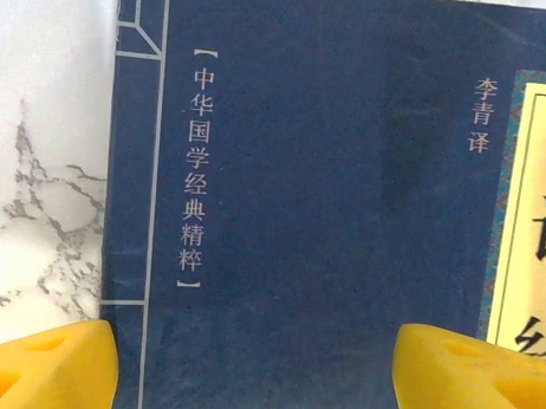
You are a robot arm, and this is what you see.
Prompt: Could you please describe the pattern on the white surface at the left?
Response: Grey marble-like veining

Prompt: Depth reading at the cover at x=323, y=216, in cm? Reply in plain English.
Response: 9.2 cm, roughly.

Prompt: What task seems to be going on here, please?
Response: Possibly reaching for a book

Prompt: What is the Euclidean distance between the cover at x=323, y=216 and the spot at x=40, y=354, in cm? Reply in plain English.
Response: Roughly 5.6 cm.

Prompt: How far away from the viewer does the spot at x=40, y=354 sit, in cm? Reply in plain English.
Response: 7.4 cm.

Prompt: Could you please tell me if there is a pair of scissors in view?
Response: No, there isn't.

